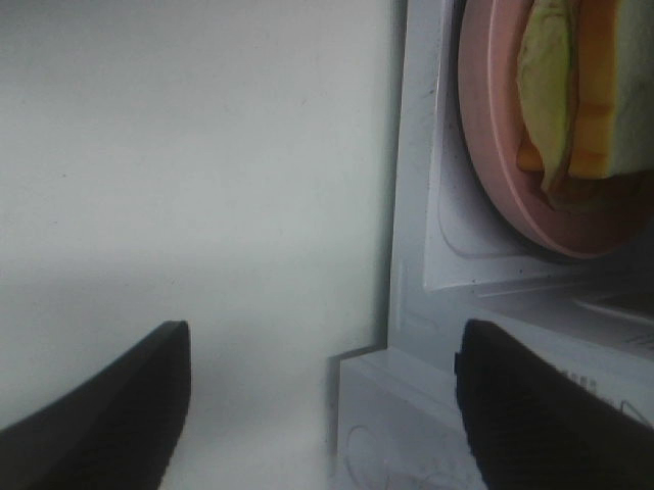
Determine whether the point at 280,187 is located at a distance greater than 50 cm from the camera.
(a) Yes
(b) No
(b)
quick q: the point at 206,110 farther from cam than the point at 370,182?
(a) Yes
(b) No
(b)
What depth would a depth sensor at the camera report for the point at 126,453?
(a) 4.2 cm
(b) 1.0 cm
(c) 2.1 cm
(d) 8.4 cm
(d)
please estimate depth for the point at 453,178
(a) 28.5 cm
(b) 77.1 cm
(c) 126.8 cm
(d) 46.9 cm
(a)
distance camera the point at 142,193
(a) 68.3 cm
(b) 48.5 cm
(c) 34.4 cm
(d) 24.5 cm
(d)
